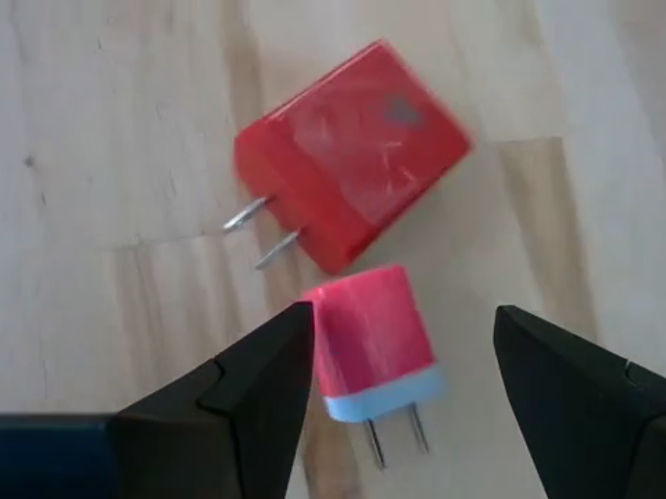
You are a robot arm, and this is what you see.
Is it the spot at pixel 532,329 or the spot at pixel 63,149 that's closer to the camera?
Comparing how far the spot at pixel 532,329 and the spot at pixel 63,149 are from the camera, the nearer is the spot at pixel 532,329.
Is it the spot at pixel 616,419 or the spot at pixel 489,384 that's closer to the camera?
Comparing how far the spot at pixel 616,419 and the spot at pixel 489,384 are from the camera, the nearer is the spot at pixel 616,419.
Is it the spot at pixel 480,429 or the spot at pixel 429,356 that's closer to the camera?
Comparing how far the spot at pixel 480,429 and the spot at pixel 429,356 are from the camera, the nearer is the spot at pixel 429,356.
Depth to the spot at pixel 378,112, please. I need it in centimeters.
In camera coordinates, the spot at pixel 378,112 has a depth of 12.7 centimetres.
